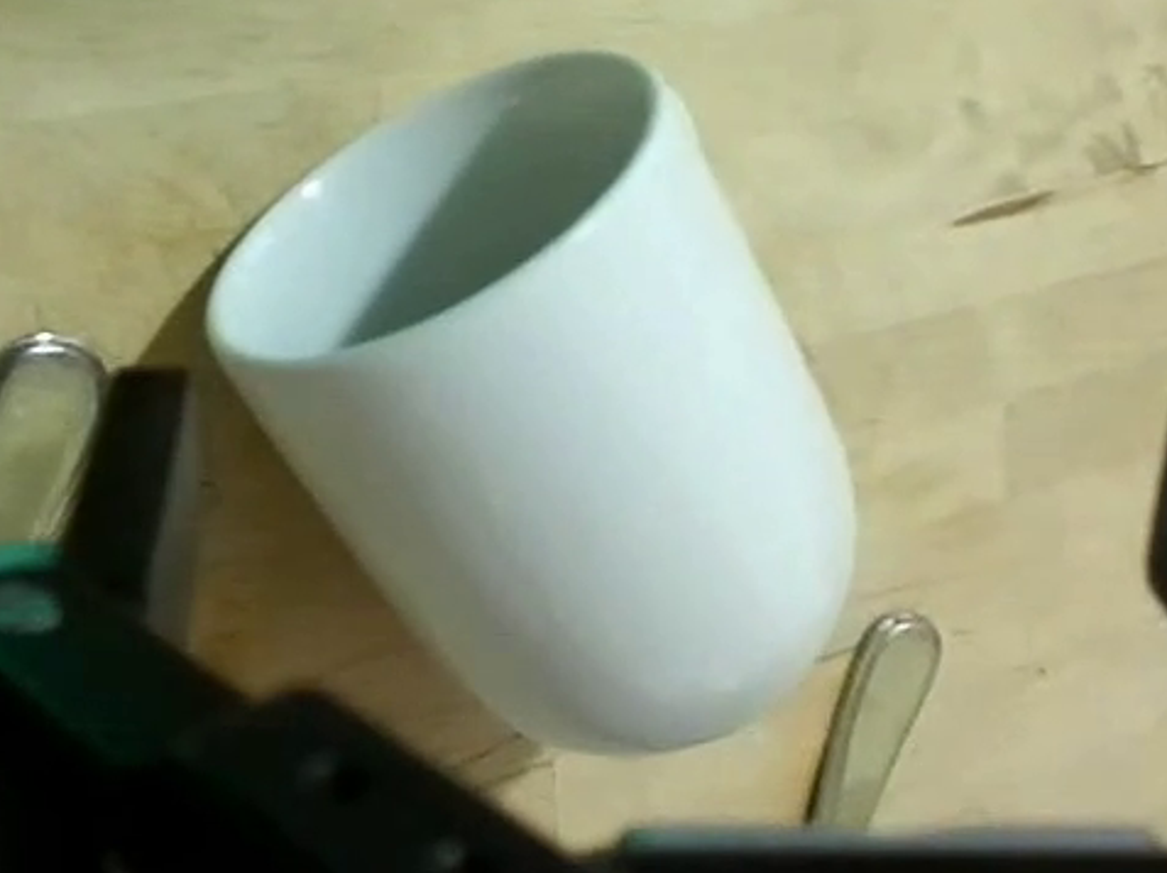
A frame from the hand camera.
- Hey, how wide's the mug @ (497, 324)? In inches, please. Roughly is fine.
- 3 in
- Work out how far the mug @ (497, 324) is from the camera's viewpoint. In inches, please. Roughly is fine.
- 10 in
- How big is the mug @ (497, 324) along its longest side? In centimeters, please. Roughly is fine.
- 12 cm
